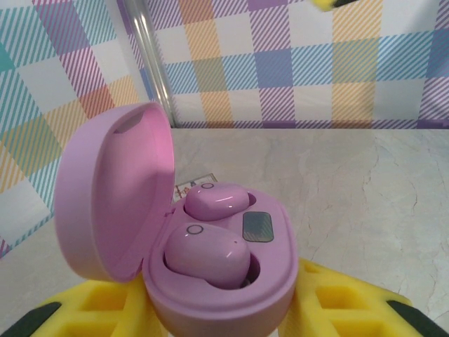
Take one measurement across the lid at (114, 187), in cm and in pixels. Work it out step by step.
True span ≈ 3.7 cm
Opposite edges: (114, 109), (114, 280)
Span in pixels = 280 - 109 = 171 px
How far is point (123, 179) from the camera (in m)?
0.077
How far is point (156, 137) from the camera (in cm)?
9.3
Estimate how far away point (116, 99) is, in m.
0.689
